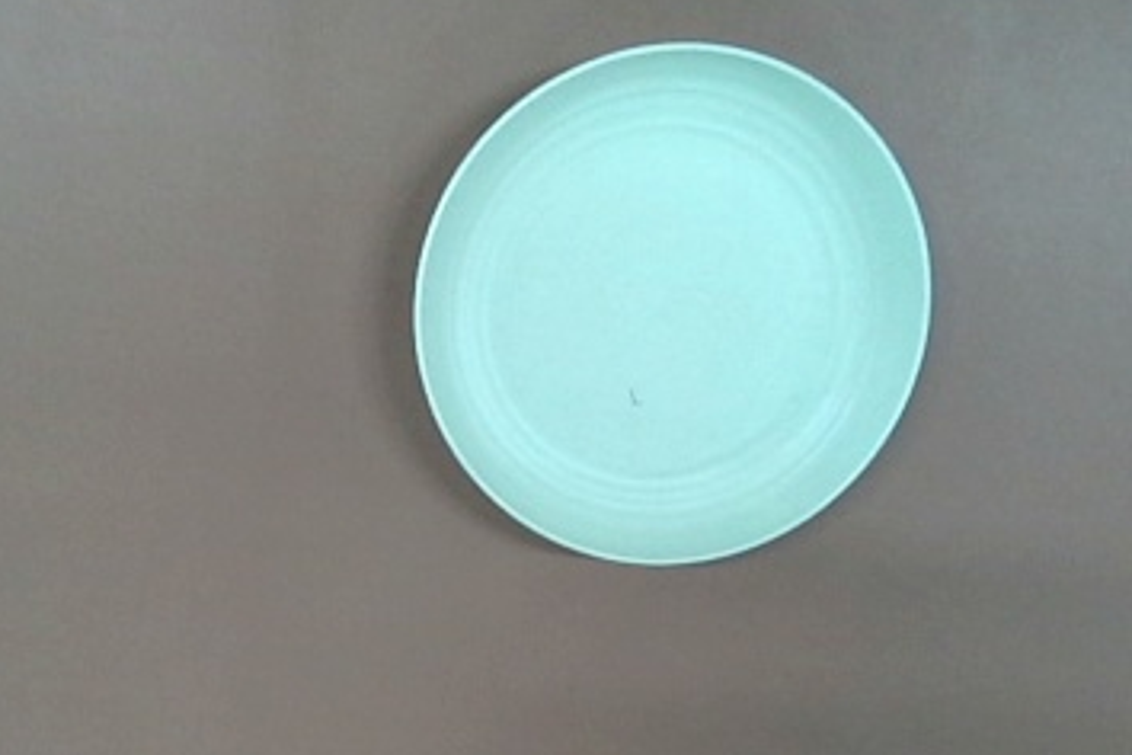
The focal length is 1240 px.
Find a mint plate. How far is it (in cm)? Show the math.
Pixel: (673, 302)
Endpoints: (673, 43), (673, 564)
Size in pixels = 564 - 43 = 521 px
True size ≈ 22.6 cm
Distance from the camera = focal length × true size / size in pixels = 1240 × 22.6 / 521 = 53.8 cm
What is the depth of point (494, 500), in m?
0.584
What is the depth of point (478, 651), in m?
0.601
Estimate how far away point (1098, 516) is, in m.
0.581
